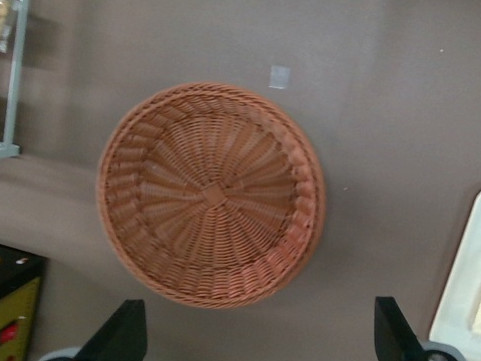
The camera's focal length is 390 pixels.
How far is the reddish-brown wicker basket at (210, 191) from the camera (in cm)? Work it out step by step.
Real size ≈ 29.3 cm
Edge pixels: (97, 195), (324, 195)
Size in the image = 324 - 97 = 227 px
Depth = focal length · real size / size in the image = 390 · 29.3 / 227 = 50.3 cm
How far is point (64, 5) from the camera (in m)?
0.527
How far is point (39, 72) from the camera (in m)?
0.542
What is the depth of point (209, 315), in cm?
57.6
